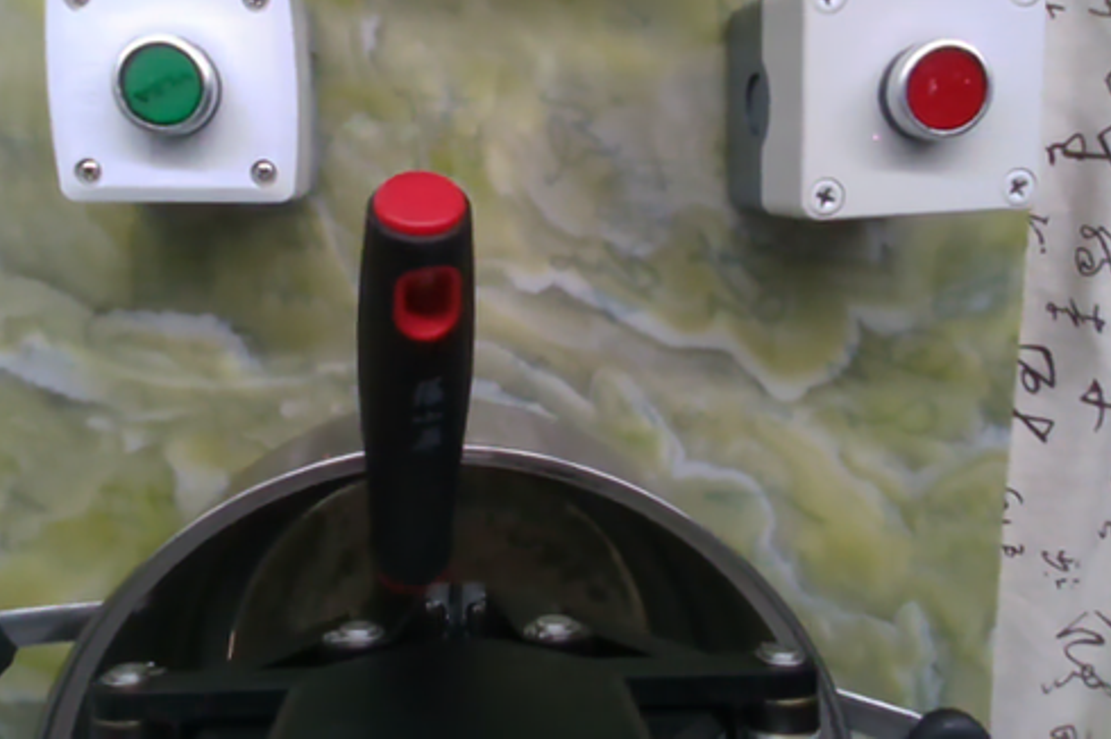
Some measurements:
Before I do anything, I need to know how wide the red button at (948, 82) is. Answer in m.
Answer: I'd say 0.024 metres.
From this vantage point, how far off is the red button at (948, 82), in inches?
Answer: Estimated at 11.7 inches.
